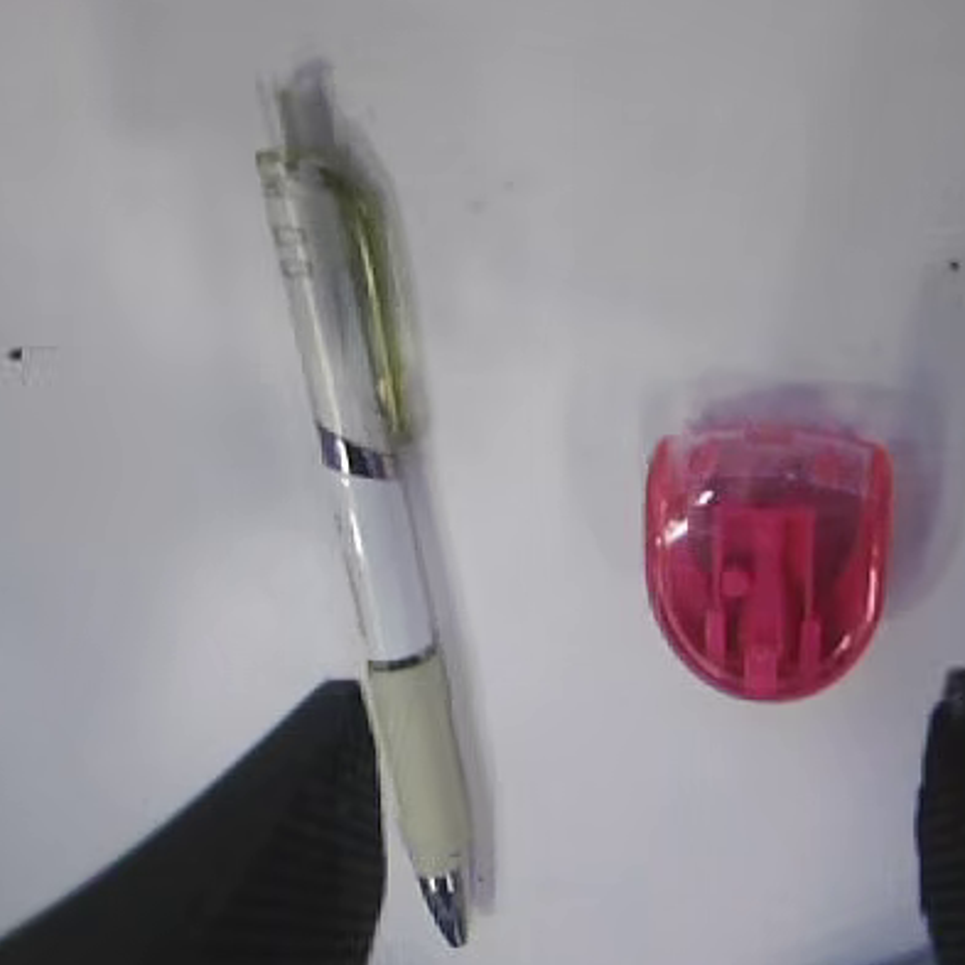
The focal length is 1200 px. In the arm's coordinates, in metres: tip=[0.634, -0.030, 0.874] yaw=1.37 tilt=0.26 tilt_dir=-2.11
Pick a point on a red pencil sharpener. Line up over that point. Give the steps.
Red pencil sharpener: at (772, 516)
Going straight down, the gripper lands at: (732, 494)
Gap right in the image ≈ 0.006 m
Gap up in the image ≈ -0.003 m
Image right, in the arm's axes = (cos(yaw), sin(yaw)) = (cos(1.37), sin(1.37)) = (0.199, 0.980)
Image up, in the arm's axes = (-sin(yaw), cos(yaw)) = (-0.980, 0.199)
Move = gap right * image right + gap up * image up = 0.006 * (0.199, 0.980) + (-0.003) * (-0.980, 0.199) = (0.004, 0.005) m
Target = tip + move = (0.634, -0.030) + (0.004, 0.005) = (0.638, -0.025) m
Distance to move = sqrt(0.004^2 + 0.005^2) = 0.006 m
Already lined up (within 0.02 m)? 0.006 < 0.02, so yes
